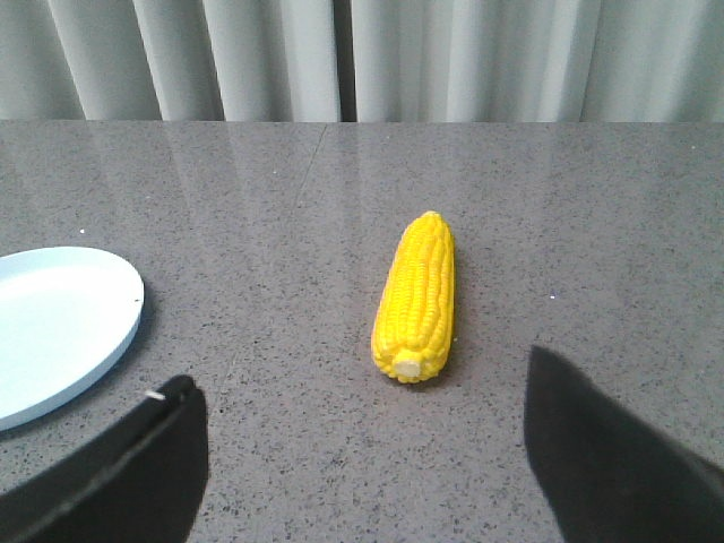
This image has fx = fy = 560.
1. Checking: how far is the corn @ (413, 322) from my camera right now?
34.6 centimeters
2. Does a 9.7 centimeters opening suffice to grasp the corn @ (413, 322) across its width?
Yes
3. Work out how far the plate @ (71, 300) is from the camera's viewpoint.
44.3 centimeters
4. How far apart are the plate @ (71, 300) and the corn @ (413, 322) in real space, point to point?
27.8 centimeters
